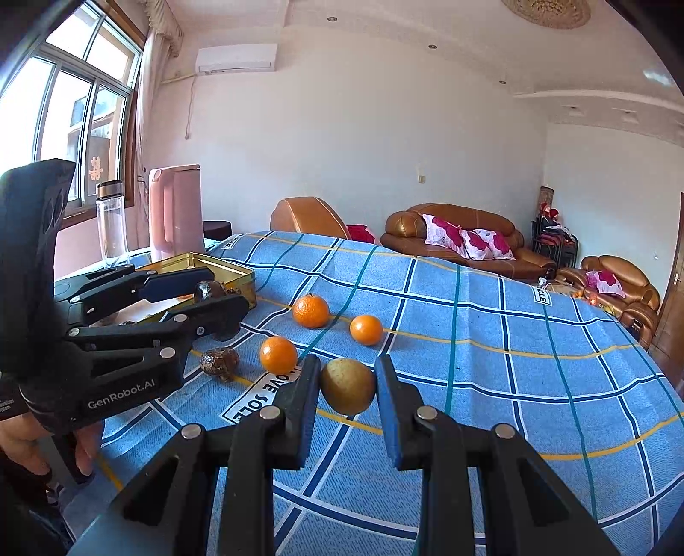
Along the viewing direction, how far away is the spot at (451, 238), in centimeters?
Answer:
229.6 centimeters.
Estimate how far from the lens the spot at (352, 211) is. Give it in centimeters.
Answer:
266.8 centimeters.
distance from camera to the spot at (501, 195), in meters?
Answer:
3.043 meters.
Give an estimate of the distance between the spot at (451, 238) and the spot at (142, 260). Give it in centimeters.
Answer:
238.5 centimeters.
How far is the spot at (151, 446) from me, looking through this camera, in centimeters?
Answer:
13.6 centimeters.
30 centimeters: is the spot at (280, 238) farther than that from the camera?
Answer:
Yes.
